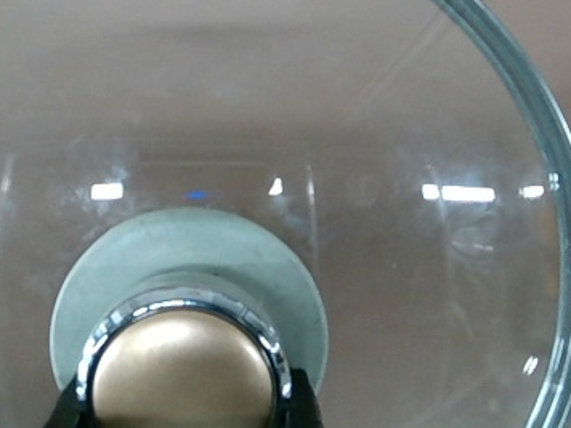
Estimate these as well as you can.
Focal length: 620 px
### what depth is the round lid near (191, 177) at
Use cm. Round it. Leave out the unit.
26

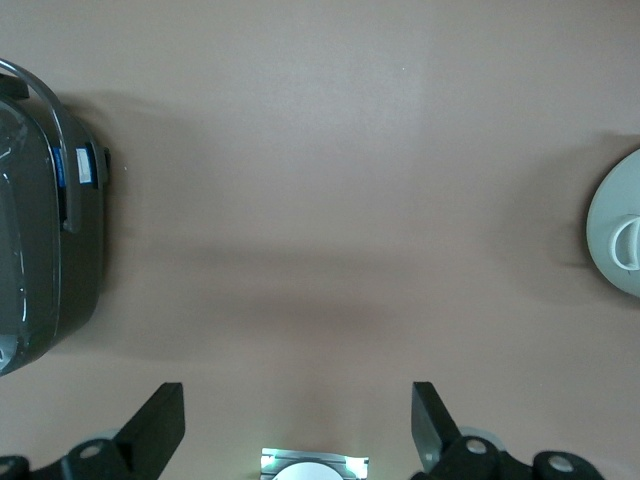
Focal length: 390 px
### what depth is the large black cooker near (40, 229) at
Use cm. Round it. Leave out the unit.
46

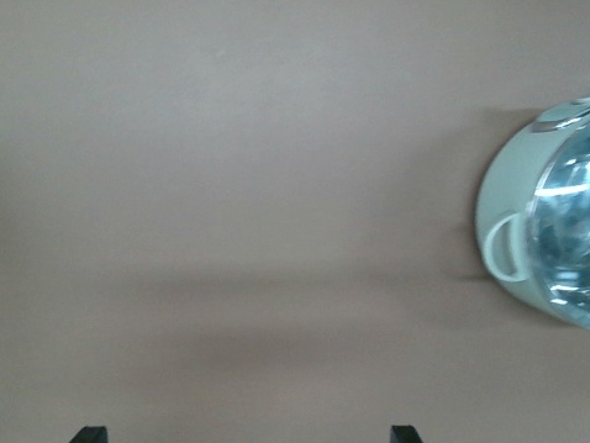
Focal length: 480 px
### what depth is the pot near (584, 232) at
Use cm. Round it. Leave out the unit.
58

